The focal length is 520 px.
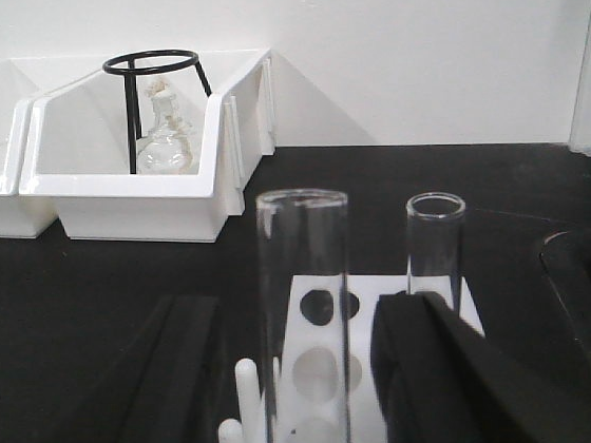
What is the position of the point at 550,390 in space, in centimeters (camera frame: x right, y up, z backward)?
(3.6, -2.4, -7.5)

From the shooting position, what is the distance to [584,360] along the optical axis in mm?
291

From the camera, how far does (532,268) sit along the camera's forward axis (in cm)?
36.4

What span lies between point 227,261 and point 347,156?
0.221 meters

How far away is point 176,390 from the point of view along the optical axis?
0.267 ft

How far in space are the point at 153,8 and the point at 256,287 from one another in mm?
351

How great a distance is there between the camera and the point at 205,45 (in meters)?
0.561

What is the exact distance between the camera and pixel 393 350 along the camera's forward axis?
9.2cm

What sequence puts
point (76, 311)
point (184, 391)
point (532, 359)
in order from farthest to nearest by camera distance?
point (76, 311) → point (532, 359) → point (184, 391)

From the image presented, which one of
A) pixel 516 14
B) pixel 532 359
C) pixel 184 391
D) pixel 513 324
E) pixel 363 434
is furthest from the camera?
pixel 516 14

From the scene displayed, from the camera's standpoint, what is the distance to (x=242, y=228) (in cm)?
43.9

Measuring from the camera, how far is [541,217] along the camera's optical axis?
421 millimetres

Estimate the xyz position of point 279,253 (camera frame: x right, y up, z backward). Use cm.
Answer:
(-0.3, -0.7, -11.1)

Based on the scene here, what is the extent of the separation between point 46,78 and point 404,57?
402 millimetres

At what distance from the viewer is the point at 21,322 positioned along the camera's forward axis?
1.148 feet

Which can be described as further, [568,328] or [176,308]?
[568,328]

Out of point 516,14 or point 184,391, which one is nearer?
point 184,391

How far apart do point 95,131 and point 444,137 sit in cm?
36.0

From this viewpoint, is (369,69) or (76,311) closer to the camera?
(76,311)

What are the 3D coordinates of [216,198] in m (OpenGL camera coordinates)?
(-0.061, 0.018, -0.407)

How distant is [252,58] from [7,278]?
291mm

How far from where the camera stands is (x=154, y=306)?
0.355 m

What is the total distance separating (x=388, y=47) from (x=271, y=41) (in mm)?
123
